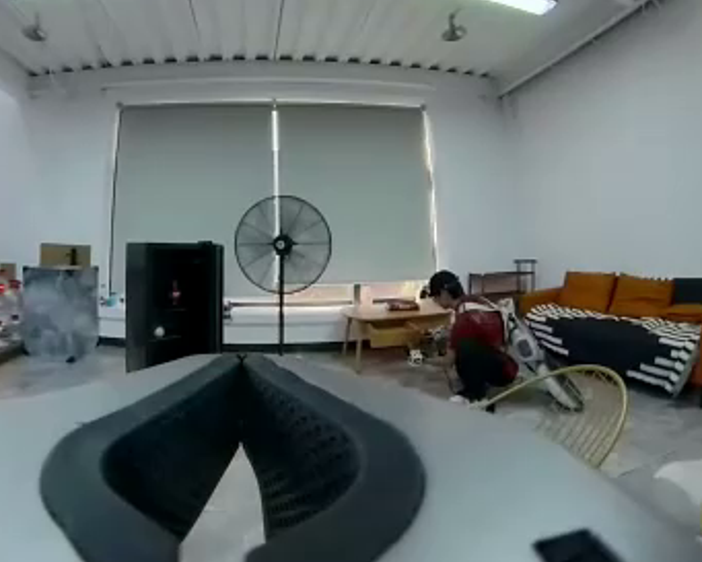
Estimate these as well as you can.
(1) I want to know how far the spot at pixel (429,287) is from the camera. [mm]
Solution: Close to 2245 mm.
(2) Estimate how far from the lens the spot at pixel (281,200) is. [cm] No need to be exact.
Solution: Roughly 239 cm.
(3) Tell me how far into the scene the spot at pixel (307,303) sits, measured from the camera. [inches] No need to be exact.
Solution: I'd estimate 127 in.
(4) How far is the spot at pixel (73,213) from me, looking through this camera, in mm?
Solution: 2190 mm.
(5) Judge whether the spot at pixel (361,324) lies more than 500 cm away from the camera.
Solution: nope
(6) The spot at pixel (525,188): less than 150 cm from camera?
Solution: nope
